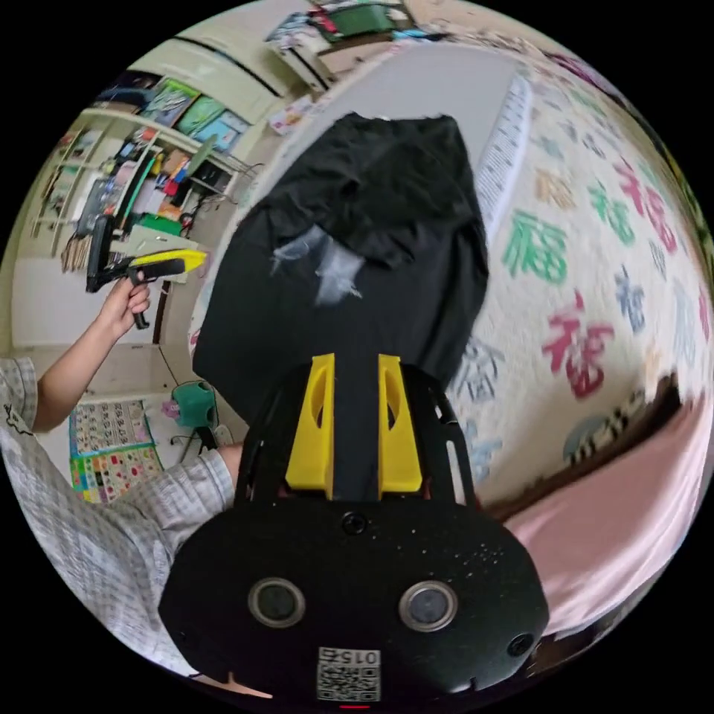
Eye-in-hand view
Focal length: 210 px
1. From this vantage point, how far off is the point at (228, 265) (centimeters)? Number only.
49.2
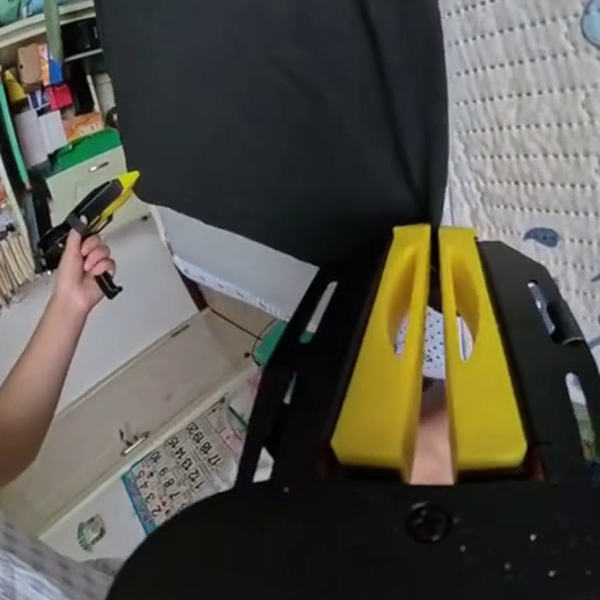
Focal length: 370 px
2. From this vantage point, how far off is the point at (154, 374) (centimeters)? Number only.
327.1
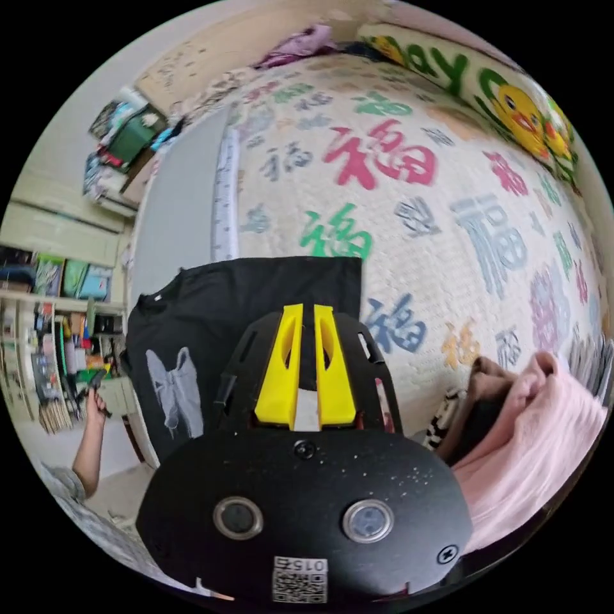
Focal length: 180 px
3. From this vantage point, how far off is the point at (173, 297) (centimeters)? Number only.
41.9
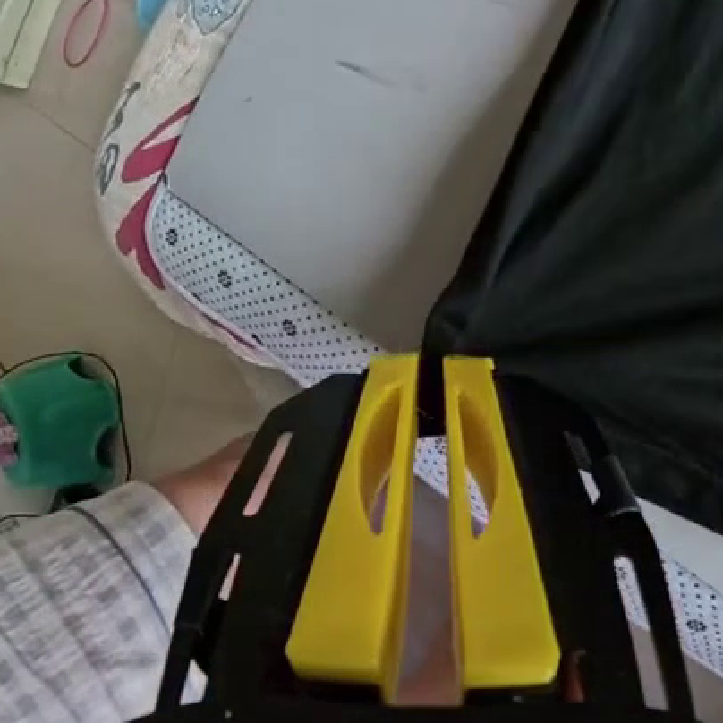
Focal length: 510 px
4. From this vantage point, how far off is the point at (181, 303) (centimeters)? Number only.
45.8
